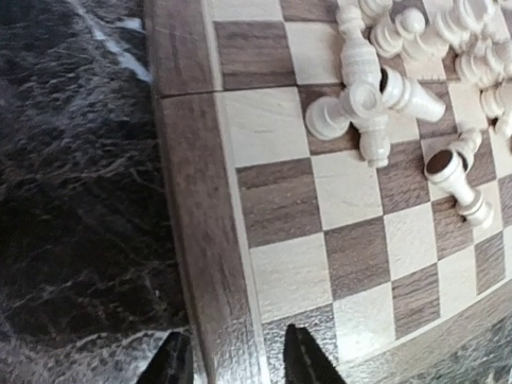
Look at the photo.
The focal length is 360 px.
- Sideways, where's the board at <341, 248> compared to the fingertips?
- 4.2 centimeters right
- what correction lines the end effector up with the toppled white pawn at <389, 36>? horizontal and vertical
- 6.9 centimeters right and 7.4 centimeters up
- How far should the end effector advance along its axis to be level with the toppled white pawn at <389, 36>?
- ~9.5 centimeters
- Tell me how much farther the gripper must advance to line up with the board.
- ~4.8 centimeters
